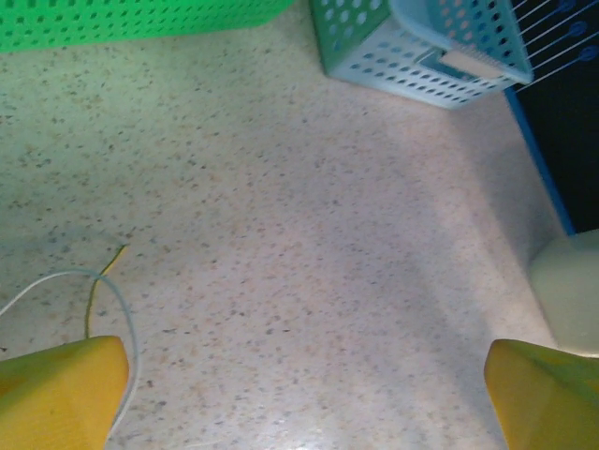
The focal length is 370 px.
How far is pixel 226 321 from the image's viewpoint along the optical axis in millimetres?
209

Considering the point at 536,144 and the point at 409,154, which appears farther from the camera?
the point at 536,144

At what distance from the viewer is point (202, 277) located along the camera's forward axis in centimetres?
20.8

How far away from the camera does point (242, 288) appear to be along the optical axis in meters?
0.220

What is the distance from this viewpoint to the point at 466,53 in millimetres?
283

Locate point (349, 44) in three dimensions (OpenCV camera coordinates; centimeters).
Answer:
(3.9, -13.9, 28.1)

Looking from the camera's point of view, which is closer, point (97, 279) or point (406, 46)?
point (97, 279)

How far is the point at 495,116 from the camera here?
0.481 metres

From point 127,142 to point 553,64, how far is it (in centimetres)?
58.7

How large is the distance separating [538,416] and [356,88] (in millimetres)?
303

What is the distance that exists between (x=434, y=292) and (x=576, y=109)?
0.403 meters

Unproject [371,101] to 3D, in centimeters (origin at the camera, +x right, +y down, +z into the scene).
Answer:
(6.7, -11.4, 33.8)

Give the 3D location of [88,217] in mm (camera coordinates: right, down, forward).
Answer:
(-107, -3, 183)

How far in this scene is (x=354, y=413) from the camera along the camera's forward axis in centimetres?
24.0

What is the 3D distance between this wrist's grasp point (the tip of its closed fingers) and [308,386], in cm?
14.9

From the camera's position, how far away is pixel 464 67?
0.985ft

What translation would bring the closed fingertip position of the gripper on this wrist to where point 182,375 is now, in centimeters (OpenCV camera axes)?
(-6.2, 4.4, 9.5)

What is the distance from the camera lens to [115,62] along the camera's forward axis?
0.696 feet

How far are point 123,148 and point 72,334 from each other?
3.91 inches

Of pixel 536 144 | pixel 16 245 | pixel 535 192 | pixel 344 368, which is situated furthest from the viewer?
pixel 536 144

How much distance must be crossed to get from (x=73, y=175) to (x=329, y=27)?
0.227 m

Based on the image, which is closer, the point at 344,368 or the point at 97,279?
the point at 97,279

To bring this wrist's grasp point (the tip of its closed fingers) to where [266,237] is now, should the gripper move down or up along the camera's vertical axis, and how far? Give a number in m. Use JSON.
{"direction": "up", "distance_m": 0.026}

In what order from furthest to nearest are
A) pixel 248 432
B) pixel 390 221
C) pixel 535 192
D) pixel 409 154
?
pixel 535 192
pixel 409 154
pixel 390 221
pixel 248 432

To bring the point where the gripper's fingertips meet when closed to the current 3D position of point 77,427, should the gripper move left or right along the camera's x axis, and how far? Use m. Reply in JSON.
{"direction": "left", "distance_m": 0.048}

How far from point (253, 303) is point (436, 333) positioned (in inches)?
6.76

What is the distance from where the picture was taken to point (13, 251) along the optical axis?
0.163 meters
